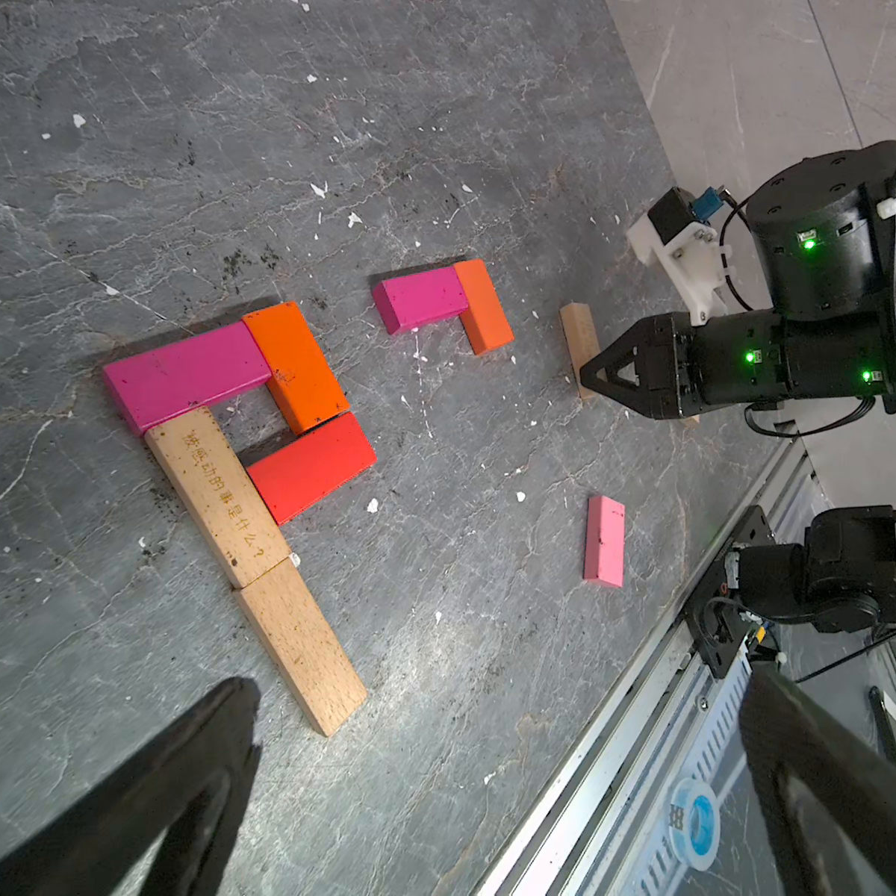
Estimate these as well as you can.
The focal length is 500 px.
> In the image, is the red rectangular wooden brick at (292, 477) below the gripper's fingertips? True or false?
False.
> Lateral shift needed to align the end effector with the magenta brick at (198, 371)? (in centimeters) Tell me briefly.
Around 13.3 cm left.
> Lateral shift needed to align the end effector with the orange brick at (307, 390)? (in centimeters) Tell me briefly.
Around 9.7 cm left.
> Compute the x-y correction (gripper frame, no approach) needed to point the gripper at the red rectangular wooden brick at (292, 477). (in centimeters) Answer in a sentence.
Move the gripper 9.9 cm left and 3.8 cm down.
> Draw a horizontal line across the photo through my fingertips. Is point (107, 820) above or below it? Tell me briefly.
In the photo, point (107, 820) is below the fingertips.
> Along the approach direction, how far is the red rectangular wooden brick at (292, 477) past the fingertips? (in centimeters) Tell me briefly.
13.9 cm forward.
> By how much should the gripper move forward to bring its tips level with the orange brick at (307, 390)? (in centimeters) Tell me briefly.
About 17.0 cm along the axis.
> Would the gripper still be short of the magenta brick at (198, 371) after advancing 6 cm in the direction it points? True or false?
True
